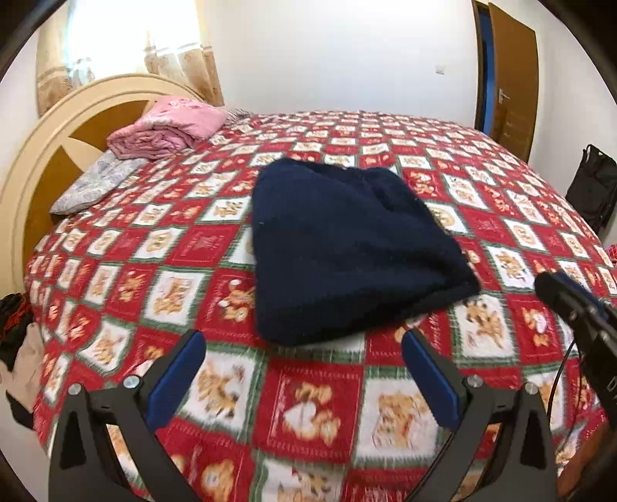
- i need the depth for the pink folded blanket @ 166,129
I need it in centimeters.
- About 77.8 cm
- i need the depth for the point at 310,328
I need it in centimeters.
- About 18.7 cm
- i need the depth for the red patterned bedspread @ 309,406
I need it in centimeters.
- About 17.6 cm
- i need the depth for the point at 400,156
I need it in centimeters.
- About 52.3 cm
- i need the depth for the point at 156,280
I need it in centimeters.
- About 28.4 cm
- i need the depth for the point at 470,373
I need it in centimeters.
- About 16.2 cm
